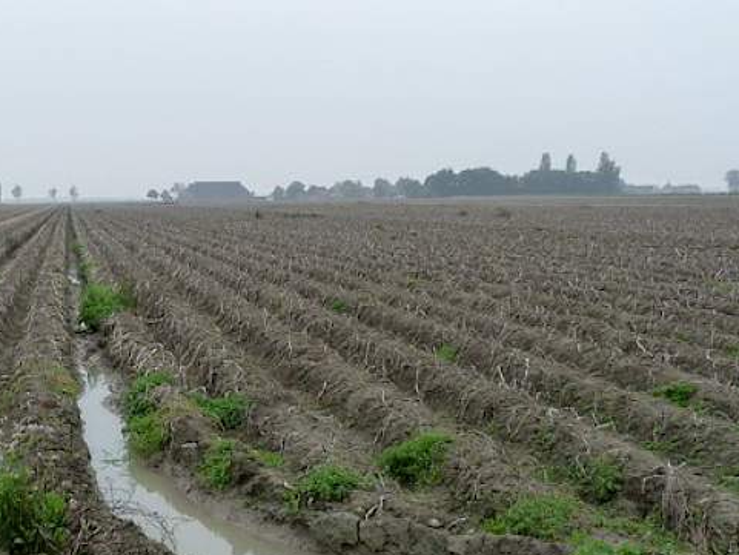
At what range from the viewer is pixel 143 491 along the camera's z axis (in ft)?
23.4

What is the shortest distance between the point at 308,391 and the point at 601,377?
11.2ft

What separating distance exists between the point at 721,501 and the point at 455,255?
1625cm

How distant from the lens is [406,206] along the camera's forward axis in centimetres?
7910

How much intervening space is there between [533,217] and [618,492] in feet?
135

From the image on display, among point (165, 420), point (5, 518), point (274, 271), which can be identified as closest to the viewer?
point (5, 518)

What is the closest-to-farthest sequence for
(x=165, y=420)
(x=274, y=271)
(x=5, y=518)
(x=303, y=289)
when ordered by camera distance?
(x=5, y=518) < (x=165, y=420) < (x=303, y=289) < (x=274, y=271)

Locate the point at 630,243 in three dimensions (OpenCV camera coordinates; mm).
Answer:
(7898, -1012, 25581)

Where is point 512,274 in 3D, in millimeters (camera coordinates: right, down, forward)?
(3006, -51, 17607)

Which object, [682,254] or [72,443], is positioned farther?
[682,254]

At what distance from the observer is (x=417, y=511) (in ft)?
20.0

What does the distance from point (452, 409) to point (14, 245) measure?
27.8 metres

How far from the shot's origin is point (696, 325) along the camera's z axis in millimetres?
11883

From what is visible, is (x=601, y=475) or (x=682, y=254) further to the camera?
(x=682, y=254)

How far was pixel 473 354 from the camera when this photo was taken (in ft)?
33.8

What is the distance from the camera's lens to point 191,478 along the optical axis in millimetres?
7143

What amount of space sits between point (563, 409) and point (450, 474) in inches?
82.5

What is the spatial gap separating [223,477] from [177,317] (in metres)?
6.66

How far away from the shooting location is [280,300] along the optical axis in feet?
47.3

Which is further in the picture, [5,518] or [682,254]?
[682,254]

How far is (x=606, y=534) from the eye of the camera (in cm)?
568

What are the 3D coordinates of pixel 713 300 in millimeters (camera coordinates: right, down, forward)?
(5515, 391, 13662)

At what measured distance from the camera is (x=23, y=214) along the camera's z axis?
241 ft
